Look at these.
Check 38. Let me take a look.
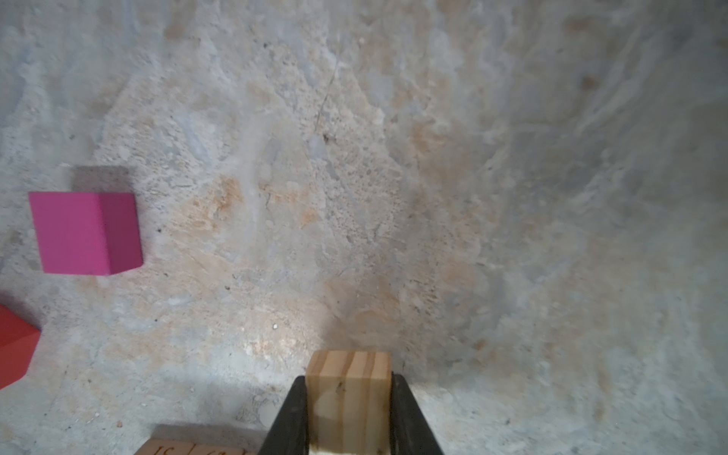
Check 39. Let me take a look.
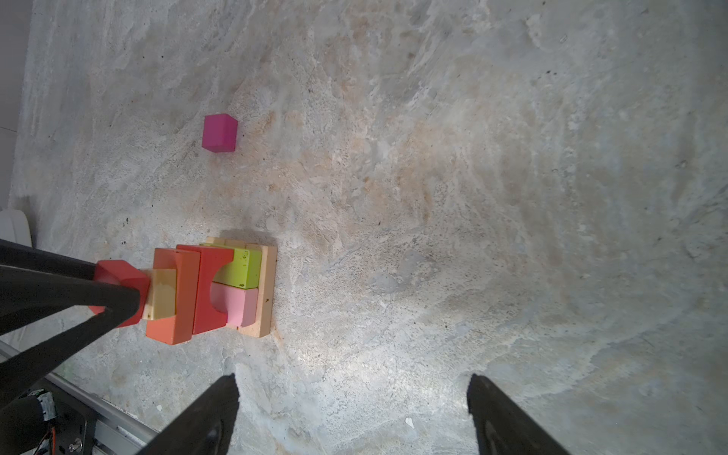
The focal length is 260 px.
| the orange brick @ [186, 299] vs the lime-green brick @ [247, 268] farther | The lime-green brick |
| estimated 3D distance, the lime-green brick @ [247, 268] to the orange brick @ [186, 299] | 46 mm |
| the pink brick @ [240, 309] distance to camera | 210 mm |
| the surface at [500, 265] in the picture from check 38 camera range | 98 mm |
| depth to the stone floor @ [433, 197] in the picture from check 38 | 96 mm |
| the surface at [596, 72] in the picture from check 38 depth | 85 mm |
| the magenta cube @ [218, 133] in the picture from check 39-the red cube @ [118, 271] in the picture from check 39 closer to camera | The red cube |
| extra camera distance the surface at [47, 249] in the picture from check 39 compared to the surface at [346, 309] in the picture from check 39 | 185 mm |
